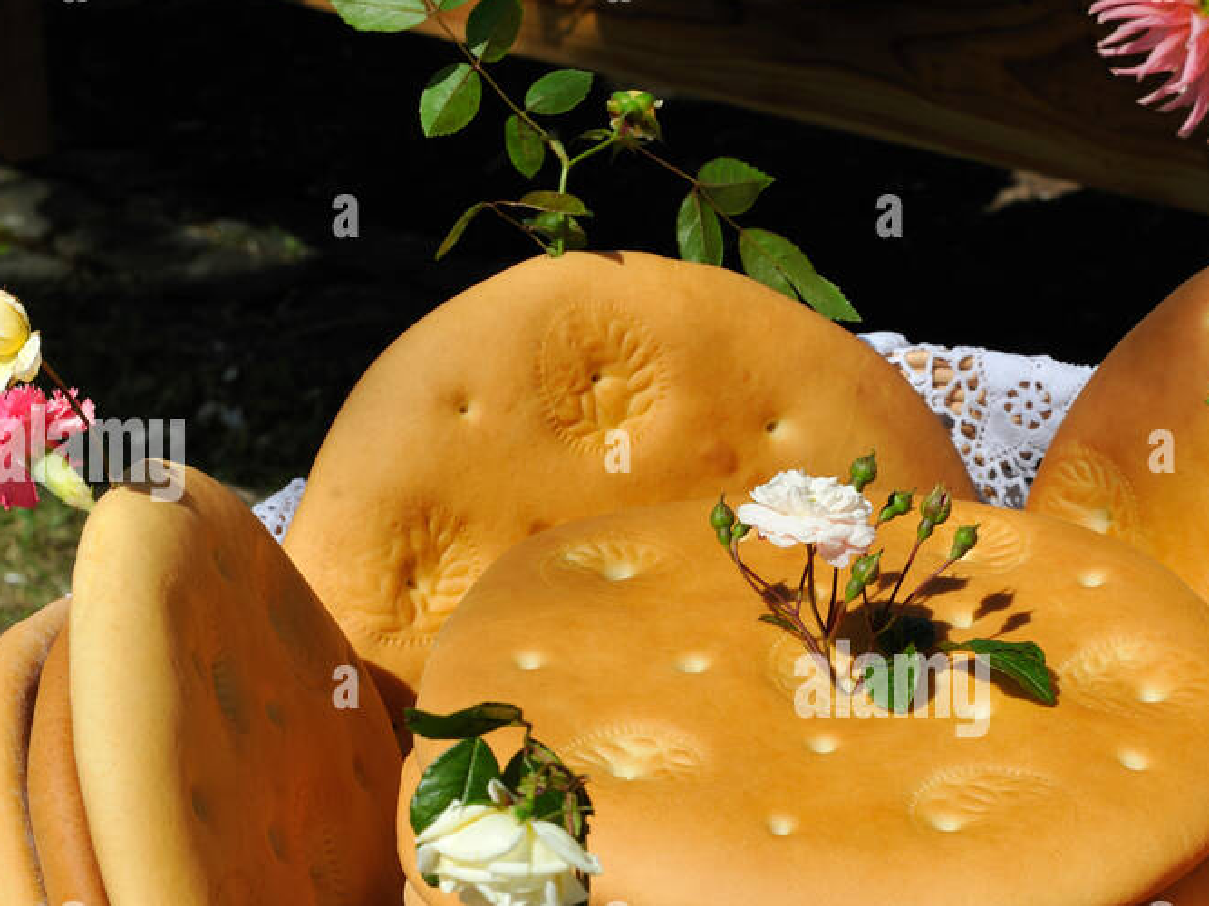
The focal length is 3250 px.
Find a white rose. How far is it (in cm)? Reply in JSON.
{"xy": [506, 865], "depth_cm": 98.7}
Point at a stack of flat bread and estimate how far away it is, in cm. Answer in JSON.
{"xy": [874, 857], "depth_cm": 107.5}
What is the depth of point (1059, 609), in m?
1.262
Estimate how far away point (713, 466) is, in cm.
139.5
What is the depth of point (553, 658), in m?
1.184
